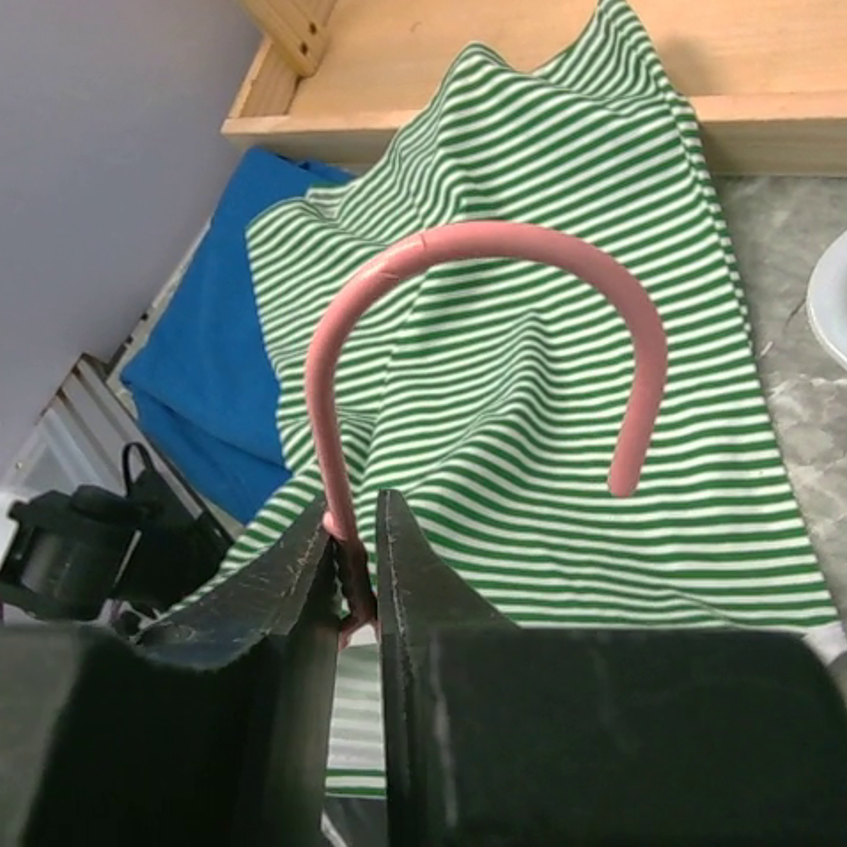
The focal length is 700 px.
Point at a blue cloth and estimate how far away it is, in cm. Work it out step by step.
Location: (202, 387)
Edges: (193, 484), (262, 151)
Apparent size = √((262 − 193)² + (484 − 151)²) = 340 px
Physical size ≈ 29.5 cm
Depth = focal length × physical size / apparent size = 700 × 29.5 / 340 = 60.7 cm
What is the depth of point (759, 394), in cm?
37.2
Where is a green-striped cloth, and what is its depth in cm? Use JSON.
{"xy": [486, 376], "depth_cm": 45.1}
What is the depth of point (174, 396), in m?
0.59
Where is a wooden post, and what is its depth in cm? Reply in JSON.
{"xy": [296, 32], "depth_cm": 64.2}
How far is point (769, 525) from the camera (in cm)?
35.2
